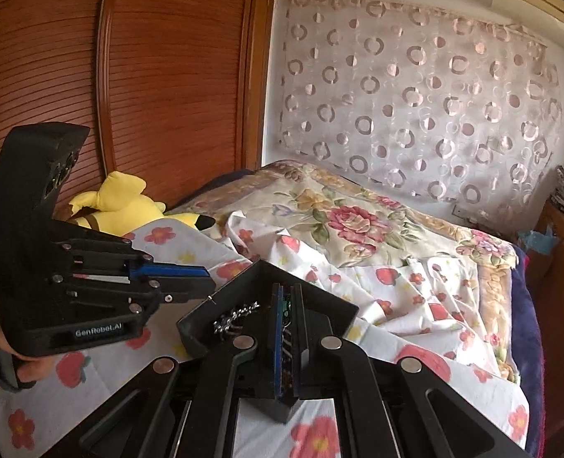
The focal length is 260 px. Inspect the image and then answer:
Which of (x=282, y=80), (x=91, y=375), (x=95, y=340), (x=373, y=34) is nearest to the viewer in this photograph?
(x=95, y=340)

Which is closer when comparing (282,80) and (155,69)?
(155,69)

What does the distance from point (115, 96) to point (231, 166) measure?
0.735 m

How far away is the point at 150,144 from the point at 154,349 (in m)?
0.832

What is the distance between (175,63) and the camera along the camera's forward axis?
76.2 cm

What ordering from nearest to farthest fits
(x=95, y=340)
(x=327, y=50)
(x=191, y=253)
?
(x=95, y=340) < (x=191, y=253) < (x=327, y=50)

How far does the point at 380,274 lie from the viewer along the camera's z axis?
75.4 cm

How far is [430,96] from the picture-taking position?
54.77 inches

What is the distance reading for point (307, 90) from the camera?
1.866 meters

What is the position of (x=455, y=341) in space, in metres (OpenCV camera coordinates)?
(0.380, 0.249, 0.429)

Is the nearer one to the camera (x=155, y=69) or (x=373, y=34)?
(x=155, y=69)

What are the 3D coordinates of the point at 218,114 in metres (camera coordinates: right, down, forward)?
(-0.294, -0.532, 1.080)

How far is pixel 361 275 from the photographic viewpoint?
74.9 cm

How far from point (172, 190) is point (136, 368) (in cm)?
92.0

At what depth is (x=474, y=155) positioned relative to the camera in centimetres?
138.3

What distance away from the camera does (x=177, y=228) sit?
1.431 ft

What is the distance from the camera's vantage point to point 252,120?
80.58 inches

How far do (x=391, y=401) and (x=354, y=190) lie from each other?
1274mm

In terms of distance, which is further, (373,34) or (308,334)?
(373,34)

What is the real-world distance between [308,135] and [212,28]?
53.18 inches

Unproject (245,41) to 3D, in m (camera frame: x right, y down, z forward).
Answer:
(-0.182, -0.898, 0.978)

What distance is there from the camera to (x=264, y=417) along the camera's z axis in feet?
0.621

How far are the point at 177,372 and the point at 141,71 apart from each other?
0.957m
